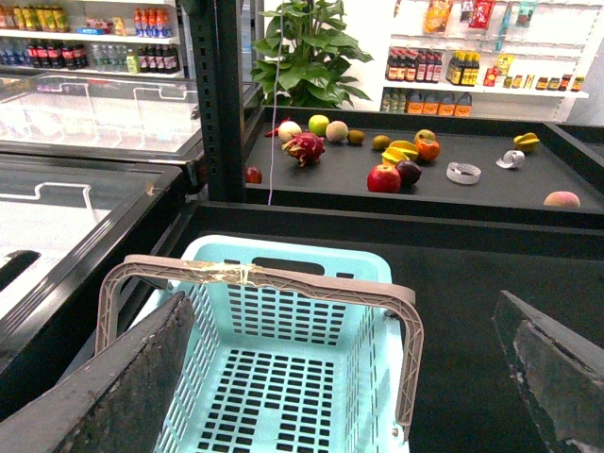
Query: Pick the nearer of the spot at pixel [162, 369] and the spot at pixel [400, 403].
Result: The spot at pixel [162, 369]
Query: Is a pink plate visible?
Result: No
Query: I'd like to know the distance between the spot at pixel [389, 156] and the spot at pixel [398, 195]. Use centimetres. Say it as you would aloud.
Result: Thirty-four centimetres
